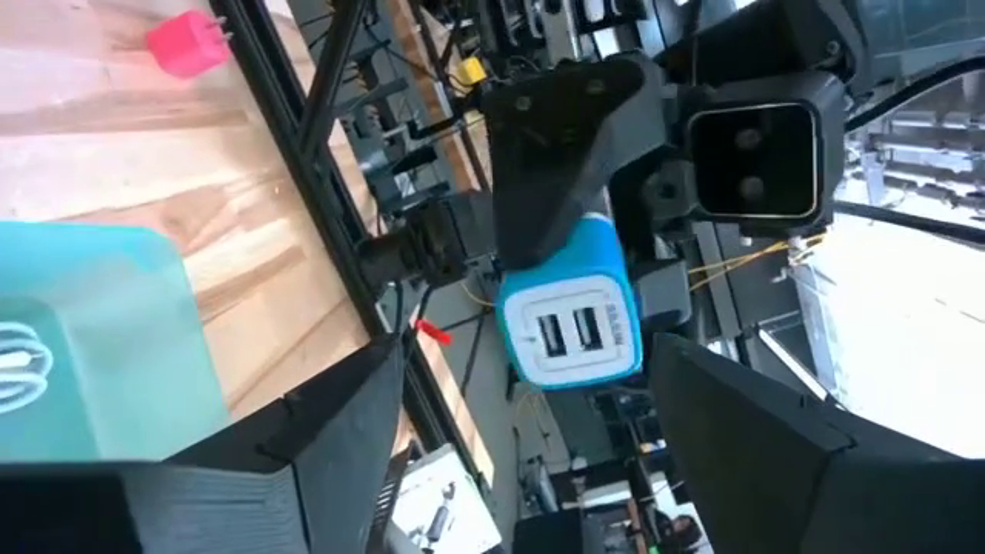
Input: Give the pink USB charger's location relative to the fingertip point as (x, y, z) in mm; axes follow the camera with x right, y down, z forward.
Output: (-230, -187, 252)
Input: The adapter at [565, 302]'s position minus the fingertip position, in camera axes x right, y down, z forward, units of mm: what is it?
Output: (7, -12, 9)
